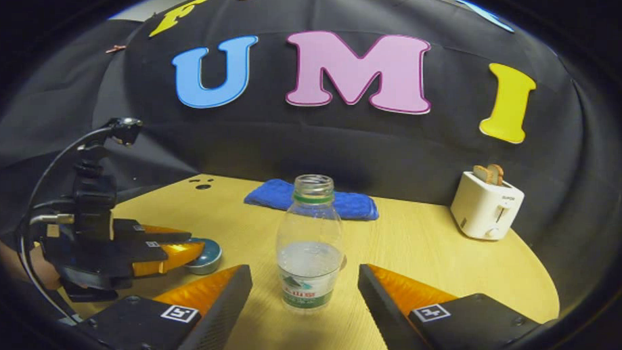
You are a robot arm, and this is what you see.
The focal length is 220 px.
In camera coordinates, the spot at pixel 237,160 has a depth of 0.802 metres.
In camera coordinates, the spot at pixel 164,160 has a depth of 0.774 metres.
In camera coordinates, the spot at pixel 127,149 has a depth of 0.686 metres.
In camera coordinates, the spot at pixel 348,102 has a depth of 0.640 metres.
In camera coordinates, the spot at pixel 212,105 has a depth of 0.727 metres.
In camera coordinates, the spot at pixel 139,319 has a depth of 0.048 metres.
